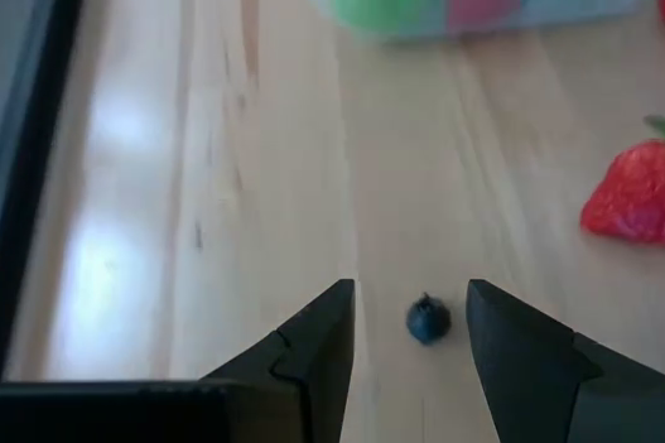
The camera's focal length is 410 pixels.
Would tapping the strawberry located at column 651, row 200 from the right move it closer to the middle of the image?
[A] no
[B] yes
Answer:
B
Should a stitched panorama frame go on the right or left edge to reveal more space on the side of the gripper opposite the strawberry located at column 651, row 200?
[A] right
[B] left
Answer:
B
